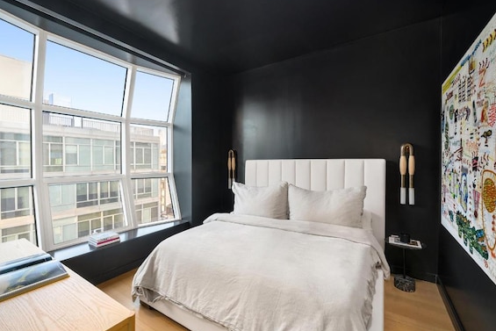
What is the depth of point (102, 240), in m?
2.594
